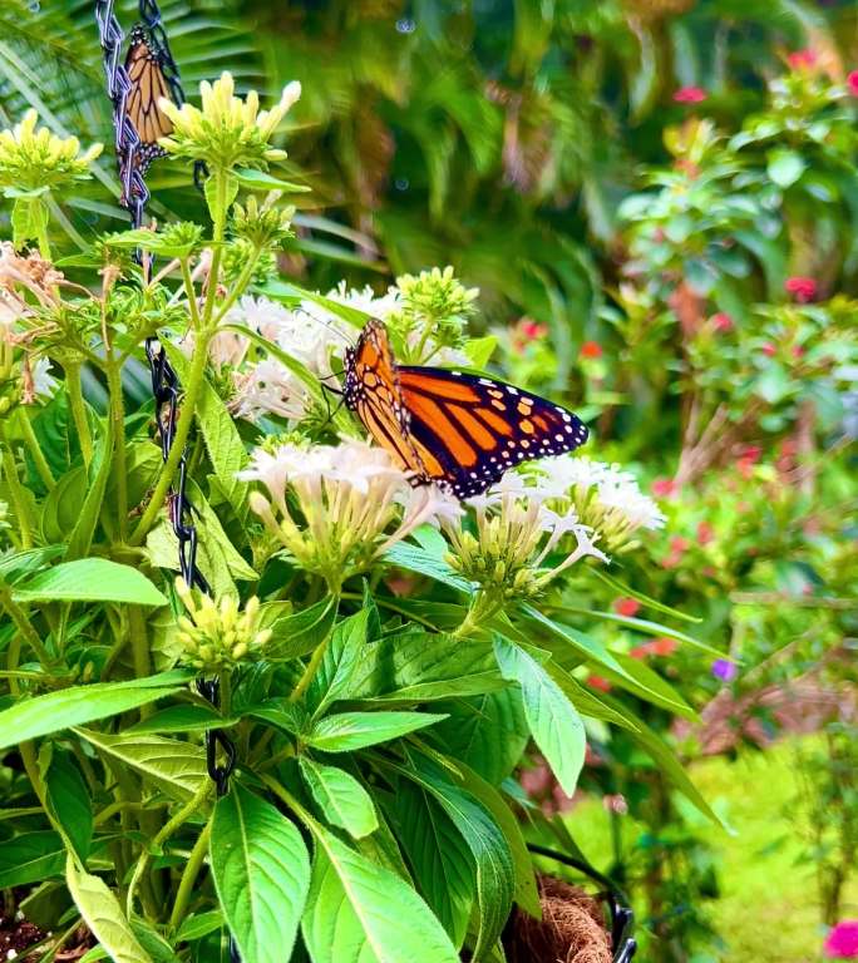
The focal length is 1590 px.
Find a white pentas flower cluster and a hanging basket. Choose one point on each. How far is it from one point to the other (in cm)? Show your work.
White pentas flower cluster: at (338, 504), depth ≈ 40.6 cm
Hanging basket: at (572, 922), depth ≈ 53.8 cm
Offset in the image plane ≈ 16.0 cm
Depth offset = 53.8 - 40.6 = 13.2 cm
Distance = √(offset in the image plane² + depth offset²) = √(16.0² + 13.2²) = 20.7 cm
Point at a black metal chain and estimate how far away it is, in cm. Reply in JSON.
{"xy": [154, 346], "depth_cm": 46.1}
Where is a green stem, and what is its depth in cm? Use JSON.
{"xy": [177, 439], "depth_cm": 42.5}
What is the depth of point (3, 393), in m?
0.44
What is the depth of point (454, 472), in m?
0.43
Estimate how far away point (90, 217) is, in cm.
76.9
